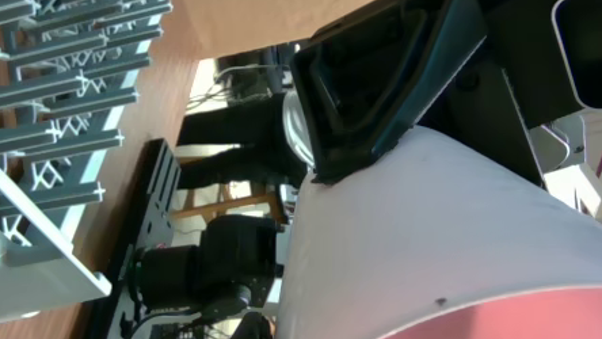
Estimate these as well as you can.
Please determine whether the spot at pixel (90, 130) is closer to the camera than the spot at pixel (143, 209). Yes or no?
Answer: Yes
